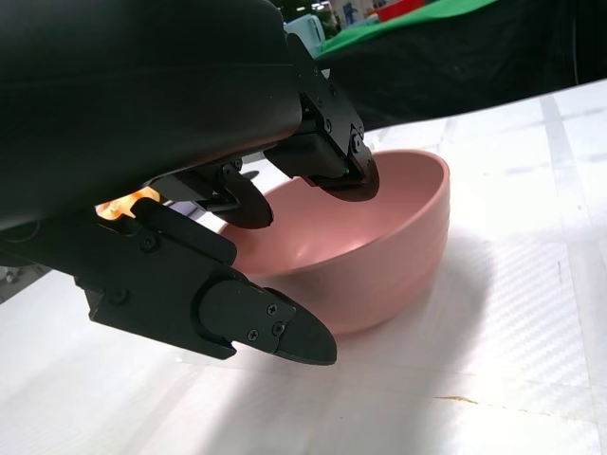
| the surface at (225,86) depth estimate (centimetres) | 7.1 |
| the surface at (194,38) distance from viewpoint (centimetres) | 6.6 |
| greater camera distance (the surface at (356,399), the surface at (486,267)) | surface at (486,267) |
